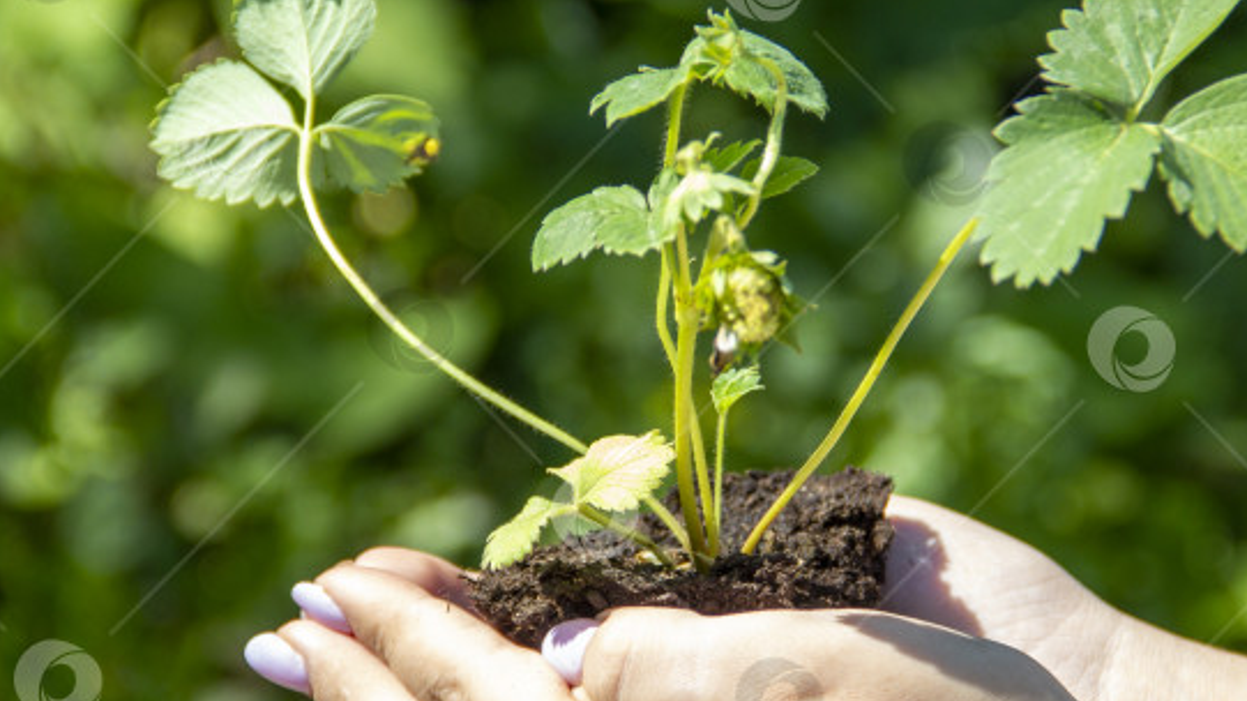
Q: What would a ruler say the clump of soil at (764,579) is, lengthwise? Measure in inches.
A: 3.5 inches
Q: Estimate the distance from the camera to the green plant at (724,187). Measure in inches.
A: 17.4 inches
